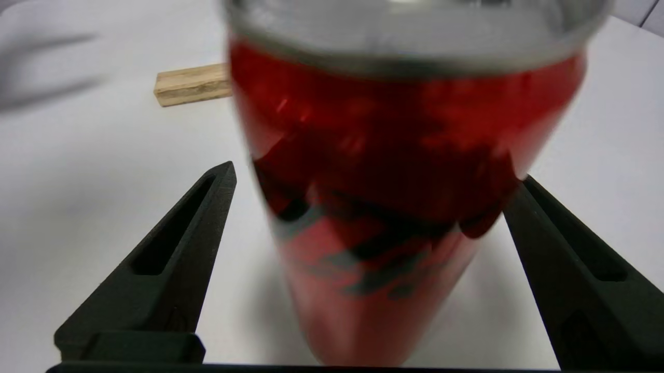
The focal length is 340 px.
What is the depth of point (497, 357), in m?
0.173
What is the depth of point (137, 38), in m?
0.391
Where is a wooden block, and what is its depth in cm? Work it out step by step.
Position in the image: (194, 84)
Endpoints: (154, 90), (229, 79)
Size in pixels = √((229 - 154)² + (90 - 79)²) = 76 px
Real size ≈ 6.4 cm
Depth = focal length × real size / size in pixels = 340 × 6.4 / 76 = 28.6 cm
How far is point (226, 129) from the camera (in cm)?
28.8
